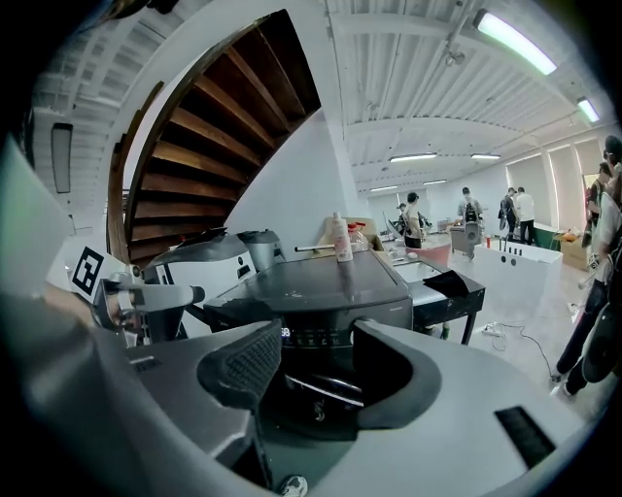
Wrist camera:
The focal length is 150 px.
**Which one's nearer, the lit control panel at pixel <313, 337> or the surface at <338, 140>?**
the lit control panel at pixel <313, 337>

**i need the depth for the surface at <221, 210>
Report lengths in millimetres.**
1747 mm

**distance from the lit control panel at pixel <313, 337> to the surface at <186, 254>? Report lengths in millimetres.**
700 mm

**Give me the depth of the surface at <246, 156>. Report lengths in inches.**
54.1 in

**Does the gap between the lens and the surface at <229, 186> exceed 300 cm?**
no

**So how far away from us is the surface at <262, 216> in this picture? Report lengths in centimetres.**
180.2 cm

